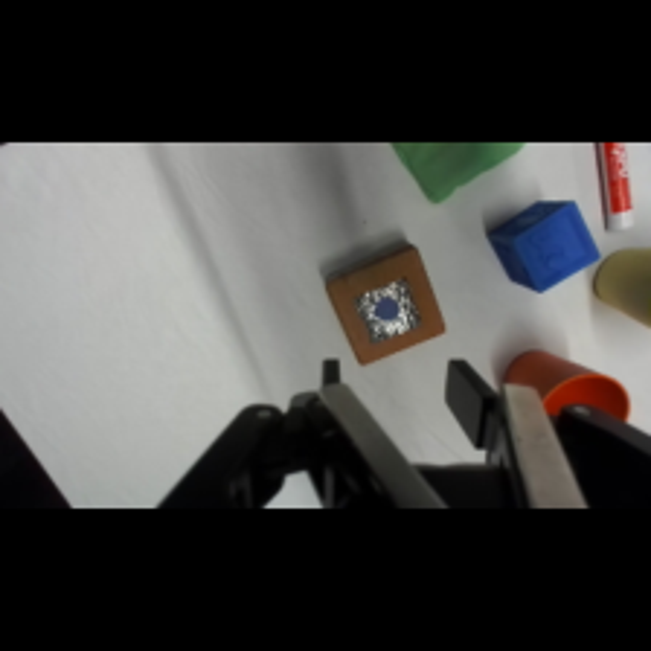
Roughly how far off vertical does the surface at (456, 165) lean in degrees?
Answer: 88
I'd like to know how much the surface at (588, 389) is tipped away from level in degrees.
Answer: 77
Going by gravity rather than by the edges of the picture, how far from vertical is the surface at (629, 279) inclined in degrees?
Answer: 7
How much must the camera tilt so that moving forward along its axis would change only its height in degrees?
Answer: 16
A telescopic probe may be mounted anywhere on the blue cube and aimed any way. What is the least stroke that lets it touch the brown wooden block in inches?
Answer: 2.8
